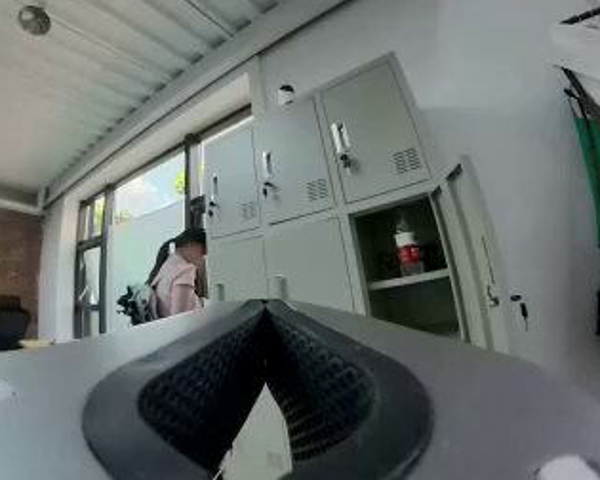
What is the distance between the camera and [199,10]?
127.1 cm

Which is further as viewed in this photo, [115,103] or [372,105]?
[115,103]

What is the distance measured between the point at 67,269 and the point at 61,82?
2263 mm

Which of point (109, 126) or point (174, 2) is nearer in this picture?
point (174, 2)

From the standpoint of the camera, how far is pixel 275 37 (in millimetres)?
1450

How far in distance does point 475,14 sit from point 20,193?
16.843 feet

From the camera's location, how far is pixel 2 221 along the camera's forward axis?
2.702m

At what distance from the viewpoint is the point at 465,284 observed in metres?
0.663

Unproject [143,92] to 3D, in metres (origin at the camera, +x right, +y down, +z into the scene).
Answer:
(-1.265, -1.134, 1.889)

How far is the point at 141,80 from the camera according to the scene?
1751 mm

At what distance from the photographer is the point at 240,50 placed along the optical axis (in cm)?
149.9

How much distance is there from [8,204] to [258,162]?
13.094 feet

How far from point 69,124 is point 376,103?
2.726 meters

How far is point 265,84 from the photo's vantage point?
1.553m

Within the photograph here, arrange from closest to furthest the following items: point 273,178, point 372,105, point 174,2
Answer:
1. point 372,105
2. point 273,178
3. point 174,2

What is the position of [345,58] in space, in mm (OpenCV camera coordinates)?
(267, -942, 1314)

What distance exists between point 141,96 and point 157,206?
0.965 metres

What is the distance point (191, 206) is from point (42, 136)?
1845 mm

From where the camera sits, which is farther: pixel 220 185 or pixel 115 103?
pixel 115 103

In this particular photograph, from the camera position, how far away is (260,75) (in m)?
1.562

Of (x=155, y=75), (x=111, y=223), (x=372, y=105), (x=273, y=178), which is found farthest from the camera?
(x=111, y=223)

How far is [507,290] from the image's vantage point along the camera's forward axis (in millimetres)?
478

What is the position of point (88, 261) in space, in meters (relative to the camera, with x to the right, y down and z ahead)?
(-2.366, 0.378, 2.868)
